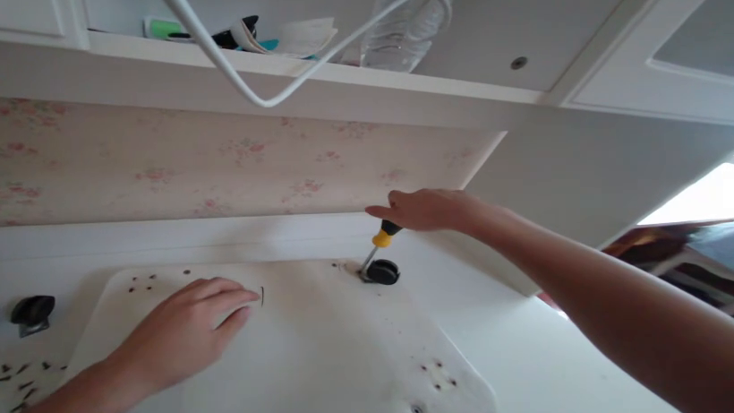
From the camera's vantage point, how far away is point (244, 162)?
513mm

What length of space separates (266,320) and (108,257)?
1.094 ft

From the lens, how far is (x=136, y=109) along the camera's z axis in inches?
13.68

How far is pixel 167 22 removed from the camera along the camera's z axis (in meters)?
0.222

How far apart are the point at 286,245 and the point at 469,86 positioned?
0.522 meters

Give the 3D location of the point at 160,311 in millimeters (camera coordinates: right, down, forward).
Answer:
(-194, 135, 233)

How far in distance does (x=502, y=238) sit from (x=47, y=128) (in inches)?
24.99

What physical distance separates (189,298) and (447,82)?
0.344 m

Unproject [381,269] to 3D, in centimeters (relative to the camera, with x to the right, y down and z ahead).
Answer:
(1.7, 13.5, 50.8)

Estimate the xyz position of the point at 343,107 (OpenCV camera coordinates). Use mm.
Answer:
(-44, -252, 526)

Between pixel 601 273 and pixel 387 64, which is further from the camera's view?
pixel 387 64

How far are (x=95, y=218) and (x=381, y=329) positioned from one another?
614 mm

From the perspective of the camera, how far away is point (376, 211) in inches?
16.42

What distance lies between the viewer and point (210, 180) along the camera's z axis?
50.8cm

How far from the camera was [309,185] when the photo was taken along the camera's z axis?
25.51 inches

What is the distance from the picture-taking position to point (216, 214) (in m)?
0.582

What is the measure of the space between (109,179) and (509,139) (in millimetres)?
928

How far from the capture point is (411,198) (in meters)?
0.392

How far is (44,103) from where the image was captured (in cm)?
27.3
